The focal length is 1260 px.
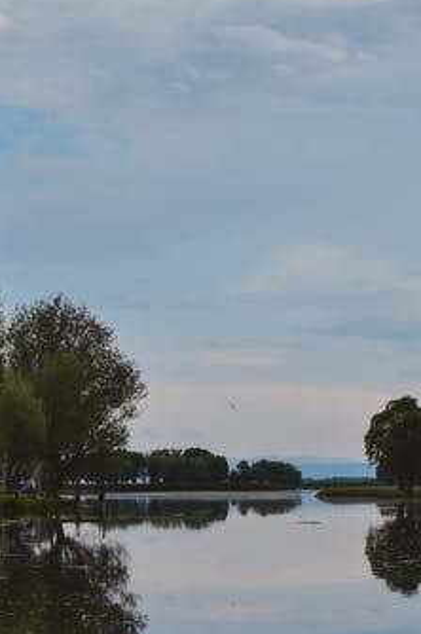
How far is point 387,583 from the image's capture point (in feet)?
106

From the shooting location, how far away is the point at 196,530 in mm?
67034

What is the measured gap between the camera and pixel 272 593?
30.0 m

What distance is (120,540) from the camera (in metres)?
55.2

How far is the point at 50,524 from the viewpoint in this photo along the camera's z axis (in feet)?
241

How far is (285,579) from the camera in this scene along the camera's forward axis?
34249 millimetres

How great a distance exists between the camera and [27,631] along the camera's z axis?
2137 centimetres

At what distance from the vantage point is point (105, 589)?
29.9 meters
